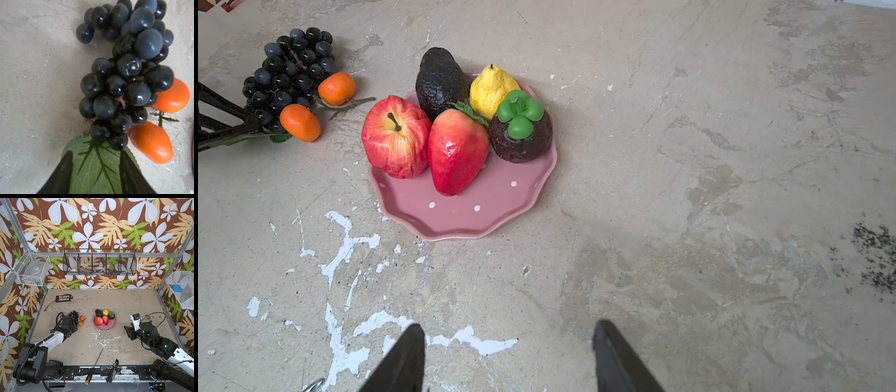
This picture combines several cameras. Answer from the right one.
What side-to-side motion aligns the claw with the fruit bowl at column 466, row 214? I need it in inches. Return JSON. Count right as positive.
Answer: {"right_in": -1.4}
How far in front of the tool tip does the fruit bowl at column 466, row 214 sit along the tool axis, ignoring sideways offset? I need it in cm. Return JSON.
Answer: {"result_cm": 19.6}
